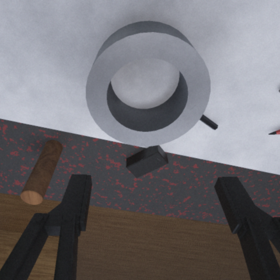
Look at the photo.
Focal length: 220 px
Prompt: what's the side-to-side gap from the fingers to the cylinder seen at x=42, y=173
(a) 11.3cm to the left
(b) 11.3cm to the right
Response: a

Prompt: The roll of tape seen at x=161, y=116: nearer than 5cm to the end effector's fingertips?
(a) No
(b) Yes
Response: a

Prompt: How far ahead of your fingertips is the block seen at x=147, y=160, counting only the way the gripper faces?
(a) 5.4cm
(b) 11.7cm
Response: b

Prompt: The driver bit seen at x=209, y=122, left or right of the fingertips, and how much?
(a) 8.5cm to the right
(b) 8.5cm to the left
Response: a

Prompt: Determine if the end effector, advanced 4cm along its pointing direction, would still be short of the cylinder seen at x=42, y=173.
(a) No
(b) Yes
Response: b

